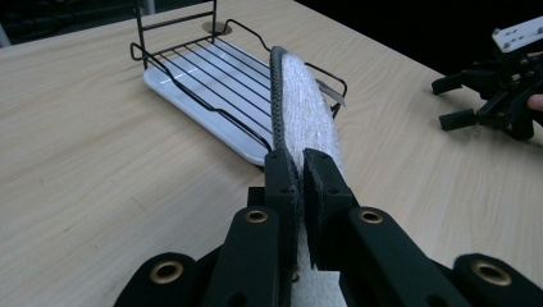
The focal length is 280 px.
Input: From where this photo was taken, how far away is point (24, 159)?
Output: About 0.232 m from the camera.
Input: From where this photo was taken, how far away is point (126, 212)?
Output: About 0.219 m from the camera.
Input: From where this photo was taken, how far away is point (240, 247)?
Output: About 0.060 m from the camera.
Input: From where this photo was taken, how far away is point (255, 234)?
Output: About 0.064 m from the camera.
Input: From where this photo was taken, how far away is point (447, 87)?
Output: About 0.447 m from the camera.
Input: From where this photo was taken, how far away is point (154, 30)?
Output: About 0.412 m from the camera.
